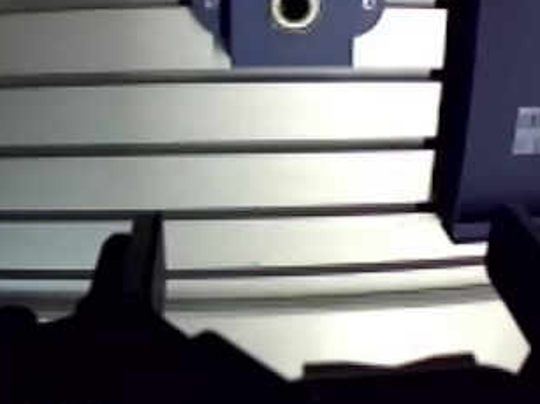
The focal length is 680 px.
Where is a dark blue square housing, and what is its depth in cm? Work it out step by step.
Location: (252, 30)
Edges: (183, 3), (386, 3)
Span in pixels = 386 - 183 = 203 px
Real span ≈ 12.5 cm
Depth = focal length * real span / span in pixels = 680 * 12.5 / 203 = 41.9 cm
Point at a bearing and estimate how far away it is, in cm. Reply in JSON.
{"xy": [278, 2], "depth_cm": 38.7}
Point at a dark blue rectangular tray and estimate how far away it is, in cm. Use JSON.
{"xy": [532, 21], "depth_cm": 41.1}
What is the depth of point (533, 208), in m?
0.47
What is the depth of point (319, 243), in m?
0.48
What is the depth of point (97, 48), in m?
0.42
